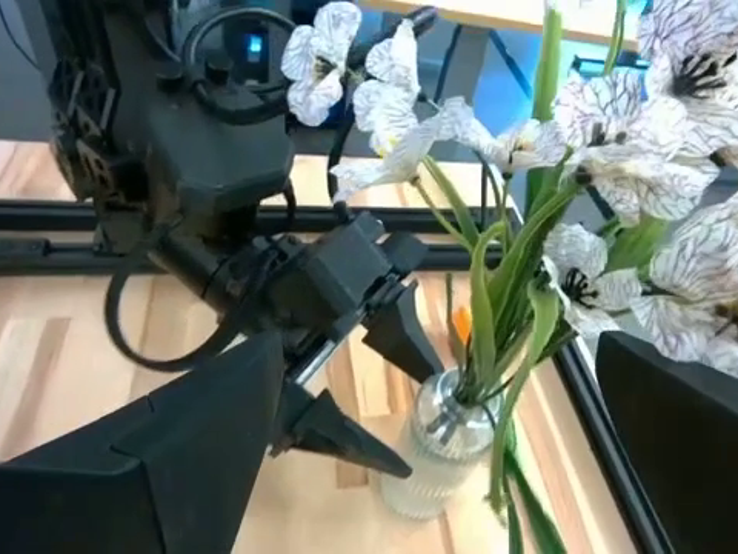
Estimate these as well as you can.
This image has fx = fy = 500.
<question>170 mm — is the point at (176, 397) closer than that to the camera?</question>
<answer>Yes.</answer>
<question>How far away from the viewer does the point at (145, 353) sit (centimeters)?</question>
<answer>40.3 cm.</answer>
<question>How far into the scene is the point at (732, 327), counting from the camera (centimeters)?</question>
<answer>9.2 cm.</answer>
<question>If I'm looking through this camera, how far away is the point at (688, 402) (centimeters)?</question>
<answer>7.5 cm.</answer>
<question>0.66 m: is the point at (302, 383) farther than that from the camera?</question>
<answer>No.</answer>
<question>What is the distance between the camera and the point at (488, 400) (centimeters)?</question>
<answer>23.6 cm.</answer>
